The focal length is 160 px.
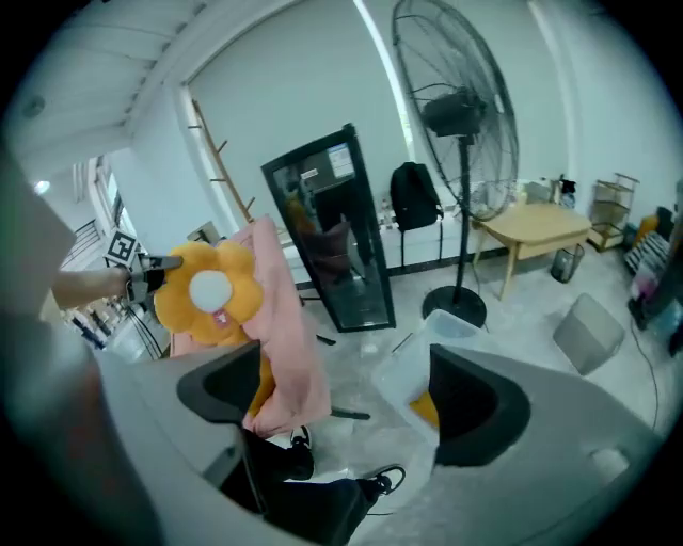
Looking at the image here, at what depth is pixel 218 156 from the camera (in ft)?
2.169

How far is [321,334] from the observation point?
1085 millimetres

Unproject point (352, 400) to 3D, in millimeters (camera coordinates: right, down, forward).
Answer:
(65, 651, 667)

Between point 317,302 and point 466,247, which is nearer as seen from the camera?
point 466,247

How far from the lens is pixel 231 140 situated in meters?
1.019

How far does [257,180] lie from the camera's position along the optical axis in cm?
121.6

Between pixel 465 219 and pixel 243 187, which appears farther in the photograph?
pixel 243 187

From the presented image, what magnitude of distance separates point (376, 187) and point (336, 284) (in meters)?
0.856

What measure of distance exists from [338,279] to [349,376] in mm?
539

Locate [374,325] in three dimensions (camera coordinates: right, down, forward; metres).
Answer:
(0.216, 0.353, 0.962)

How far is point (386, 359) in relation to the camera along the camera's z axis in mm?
549

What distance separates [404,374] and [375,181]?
4.208ft

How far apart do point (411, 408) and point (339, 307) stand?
0.616 m

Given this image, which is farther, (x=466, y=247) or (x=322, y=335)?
(x=322, y=335)

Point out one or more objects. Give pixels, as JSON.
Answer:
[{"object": "flower pillow", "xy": [208, 292]}]

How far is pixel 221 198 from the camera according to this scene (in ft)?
4.271

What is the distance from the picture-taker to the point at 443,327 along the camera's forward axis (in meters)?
0.650

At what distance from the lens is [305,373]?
0.326 meters
